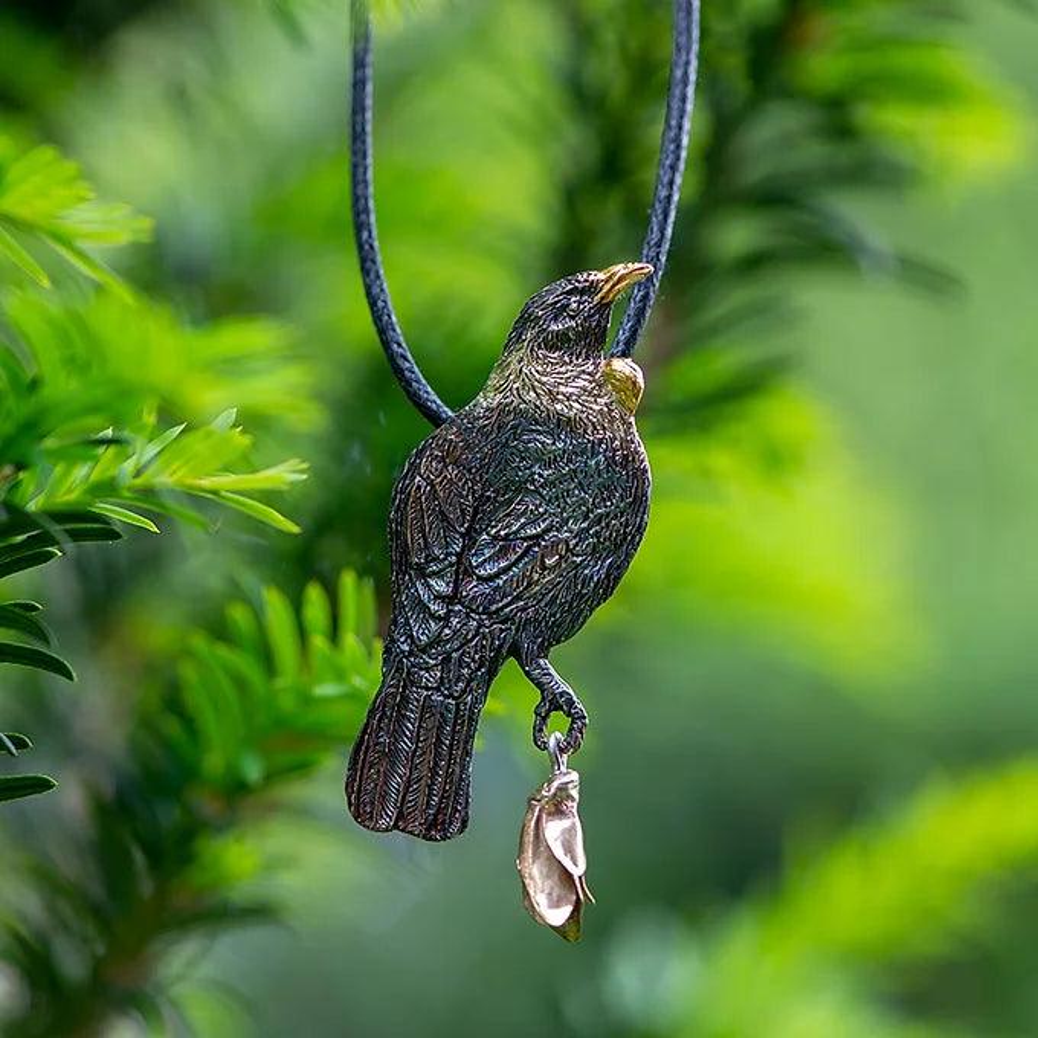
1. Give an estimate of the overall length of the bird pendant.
5.7 centimeters
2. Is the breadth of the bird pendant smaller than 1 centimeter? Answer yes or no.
no
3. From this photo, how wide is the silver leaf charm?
0.6 centimeters
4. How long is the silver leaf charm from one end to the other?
1.8 centimeters
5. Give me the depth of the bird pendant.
25.3 centimeters
